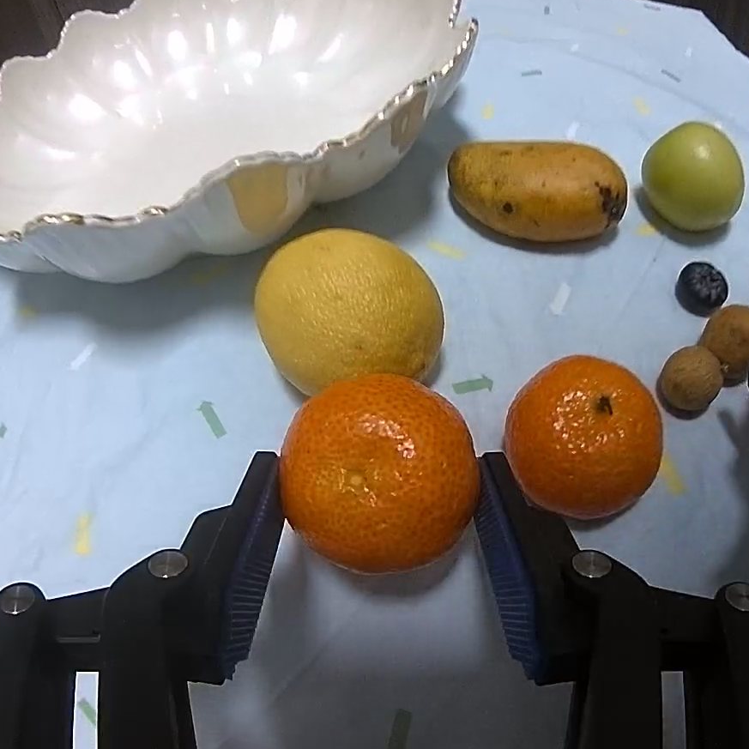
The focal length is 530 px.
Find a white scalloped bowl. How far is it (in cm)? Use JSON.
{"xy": [186, 121], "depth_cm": 27.9}
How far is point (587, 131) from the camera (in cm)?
24.8
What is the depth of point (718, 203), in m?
0.181
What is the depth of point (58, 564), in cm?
14.2
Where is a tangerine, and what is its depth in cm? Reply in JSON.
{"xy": [377, 458], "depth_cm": 9.9}
